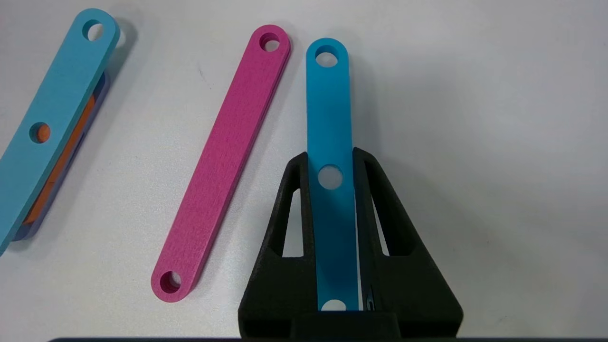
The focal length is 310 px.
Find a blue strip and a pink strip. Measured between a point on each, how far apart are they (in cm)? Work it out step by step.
Blue strip: pixel (328, 109), depth ≈ 12.9 cm
Pink strip: pixel (223, 156), depth ≈ 13.5 cm
Offset across the image ≈ 4.9 cm
Depth offset = 13.5 - 12.9 = 0.6 cm
Total distance = √(offset across the image² + depth offset²) = √(4.9² + 0.6²) = 4.9 cm
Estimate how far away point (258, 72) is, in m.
0.137
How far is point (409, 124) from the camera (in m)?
0.139
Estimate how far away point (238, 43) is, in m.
0.144
